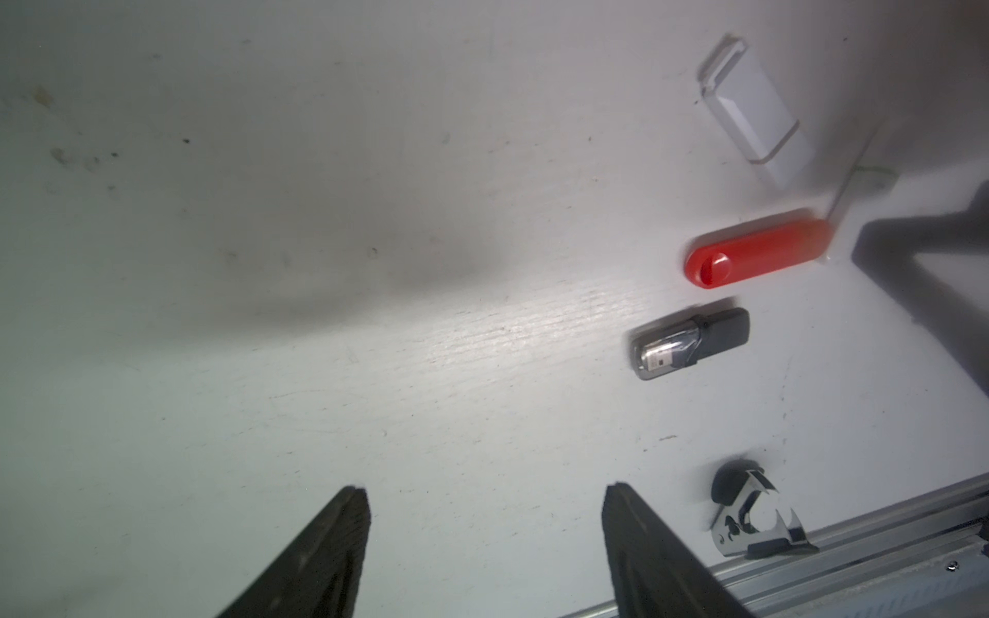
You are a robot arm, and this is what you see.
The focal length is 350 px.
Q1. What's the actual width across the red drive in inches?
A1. about 0.7 inches

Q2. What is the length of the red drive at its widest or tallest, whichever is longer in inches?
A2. about 2.7 inches

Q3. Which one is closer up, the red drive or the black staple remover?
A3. the red drive

